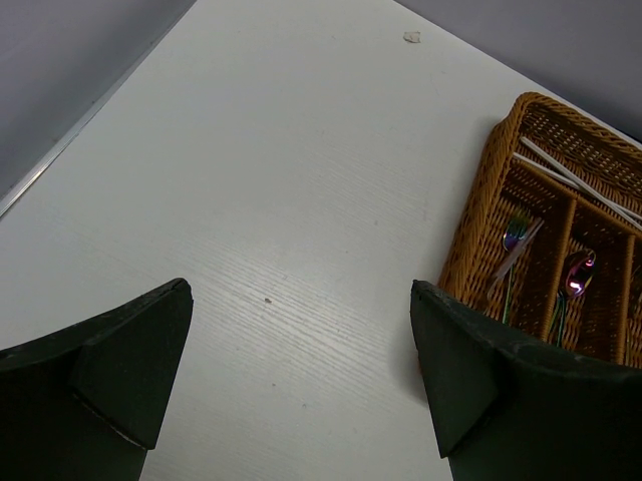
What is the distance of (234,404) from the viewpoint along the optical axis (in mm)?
352

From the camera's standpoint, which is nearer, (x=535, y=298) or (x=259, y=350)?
(x=259, y=350)

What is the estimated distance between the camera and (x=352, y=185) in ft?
1.502

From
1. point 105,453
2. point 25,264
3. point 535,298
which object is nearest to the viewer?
point 105,453

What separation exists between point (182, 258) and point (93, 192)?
10.9cm

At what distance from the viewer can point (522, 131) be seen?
0.542m

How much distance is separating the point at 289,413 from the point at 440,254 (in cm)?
24.1

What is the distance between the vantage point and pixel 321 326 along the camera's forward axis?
1.294 ft

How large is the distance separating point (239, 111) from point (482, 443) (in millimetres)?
438

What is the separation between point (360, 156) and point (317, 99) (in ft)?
0.301

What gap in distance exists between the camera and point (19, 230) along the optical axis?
35.9 cm

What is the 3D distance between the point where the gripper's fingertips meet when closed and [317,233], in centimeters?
27.9

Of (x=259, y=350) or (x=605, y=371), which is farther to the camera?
(x=259, y=350)

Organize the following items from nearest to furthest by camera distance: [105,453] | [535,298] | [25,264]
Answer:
[105,453], [25,264], [535,298]

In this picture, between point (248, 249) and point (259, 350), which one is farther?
point (248, 249)

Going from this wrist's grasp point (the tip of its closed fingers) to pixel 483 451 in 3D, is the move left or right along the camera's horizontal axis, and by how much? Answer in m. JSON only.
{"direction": "right", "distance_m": 0.042}

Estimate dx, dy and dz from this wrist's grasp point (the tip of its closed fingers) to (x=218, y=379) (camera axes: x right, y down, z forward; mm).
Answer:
(-81, 106, 207)

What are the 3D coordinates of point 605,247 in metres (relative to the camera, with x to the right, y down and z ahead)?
(0.365, 0.003, 0.487)

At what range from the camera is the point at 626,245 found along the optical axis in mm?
459

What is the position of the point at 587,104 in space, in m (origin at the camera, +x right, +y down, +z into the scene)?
(0.435, -0.222, 0.618)

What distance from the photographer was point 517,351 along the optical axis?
8.0 centimetres

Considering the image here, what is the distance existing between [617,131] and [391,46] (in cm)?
38.5

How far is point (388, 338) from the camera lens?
40.6 centimetres

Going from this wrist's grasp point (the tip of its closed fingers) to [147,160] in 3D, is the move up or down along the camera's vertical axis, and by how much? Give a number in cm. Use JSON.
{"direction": "up", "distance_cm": 10.4}

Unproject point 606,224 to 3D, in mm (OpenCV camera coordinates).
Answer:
(351, -23, 467)

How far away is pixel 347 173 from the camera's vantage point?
0.461m

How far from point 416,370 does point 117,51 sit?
49.2 cm
